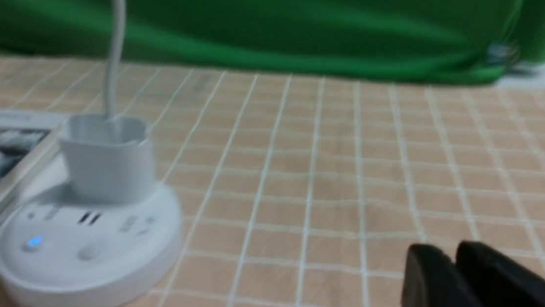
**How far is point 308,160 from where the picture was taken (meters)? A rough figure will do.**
0.48 m

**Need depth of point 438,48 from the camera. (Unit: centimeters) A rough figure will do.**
63 cm

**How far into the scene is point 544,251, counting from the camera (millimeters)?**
372 mm

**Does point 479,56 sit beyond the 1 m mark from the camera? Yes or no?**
No

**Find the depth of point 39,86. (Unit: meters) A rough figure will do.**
0.61 m

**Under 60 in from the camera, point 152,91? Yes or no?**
Yes

